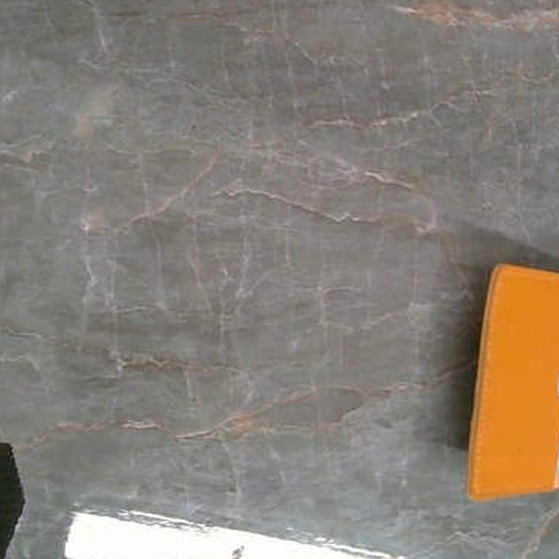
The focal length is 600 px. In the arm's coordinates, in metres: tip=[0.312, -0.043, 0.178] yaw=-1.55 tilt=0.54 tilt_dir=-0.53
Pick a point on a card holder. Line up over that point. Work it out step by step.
Card holder: at (524, 387)
Going straight down, the gripper lands at: (197, 335)
Offset right in the picture ≈ 0.144 m
Offset up in the picture ≈ -0.028 m
Picture right, in the arm's axes = (cos(yaw), sin(yaw)) = (cos(-1.55), sin(-1.55)) = (0.021, -1.000)
Picture up, in the arm's axes = (-sin(yaw), cos(yaw)) = (1.000, 0.021)
Move = offset right × picture right + offset up × picture up = 0.144 × (0.021, -1.000) + (-0.028) × (1.000, 0.021) = (-0.025, -0.145) m
Goal = tip + move = (0.312, -0.043) + (-0.025, -0.145) = (0.287, -0.188) m
Length of the move = √((-0.025)² + (-0.145)²) = 0.147 m
Lined up before moving (within 0.02 m)? 0.147 ≥ 0.02, so no
